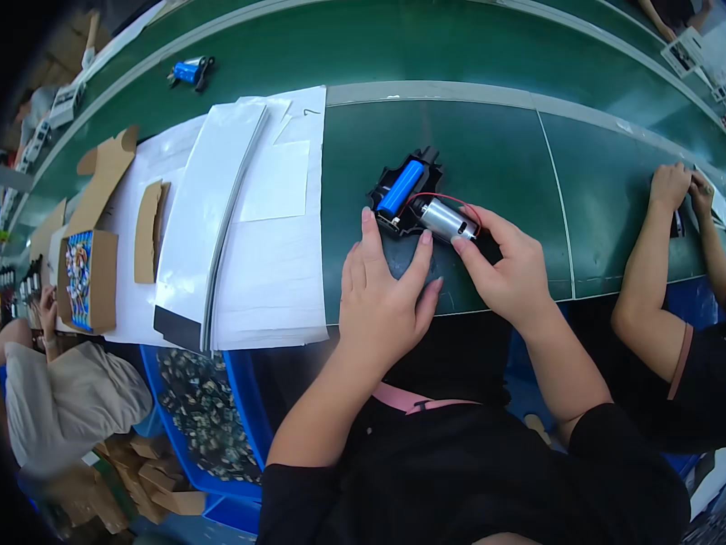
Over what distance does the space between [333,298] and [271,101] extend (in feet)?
1.007

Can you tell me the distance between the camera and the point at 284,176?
0.340m

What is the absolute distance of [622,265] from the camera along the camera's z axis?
0.296m

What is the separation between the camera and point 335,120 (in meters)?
0.342

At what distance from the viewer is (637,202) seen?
0.296 meters

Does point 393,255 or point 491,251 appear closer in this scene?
point 491,251

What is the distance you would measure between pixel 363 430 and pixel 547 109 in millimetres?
591

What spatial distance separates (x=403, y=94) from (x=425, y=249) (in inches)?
9.28

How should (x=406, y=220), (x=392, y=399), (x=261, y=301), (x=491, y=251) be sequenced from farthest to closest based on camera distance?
1. (x=392, y=399)
2. (x=261, y=301)
3. (x=406, y=220)
4. (x=491, y=251)

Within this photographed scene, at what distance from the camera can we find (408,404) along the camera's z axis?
370mm

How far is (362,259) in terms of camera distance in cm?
28.2

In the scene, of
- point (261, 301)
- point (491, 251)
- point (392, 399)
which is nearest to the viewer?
point (491, 251)

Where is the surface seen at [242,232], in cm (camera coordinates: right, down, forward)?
(-15.9, -5.3, 33.9)

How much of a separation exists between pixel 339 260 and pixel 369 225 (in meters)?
0.066

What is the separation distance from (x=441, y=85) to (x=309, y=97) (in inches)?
7.68

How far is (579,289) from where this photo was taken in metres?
0.301

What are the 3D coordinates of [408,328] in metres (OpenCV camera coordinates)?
(0.046, 0.058, 0.282)

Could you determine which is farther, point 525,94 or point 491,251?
point 525,94

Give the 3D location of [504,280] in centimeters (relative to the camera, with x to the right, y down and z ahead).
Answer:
(13.6, 0.7, 24.4)

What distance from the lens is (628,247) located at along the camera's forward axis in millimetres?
295

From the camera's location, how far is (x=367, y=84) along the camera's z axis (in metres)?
0.342

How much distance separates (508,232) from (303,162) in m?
0.261

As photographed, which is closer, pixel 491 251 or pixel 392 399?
pixel 491 251
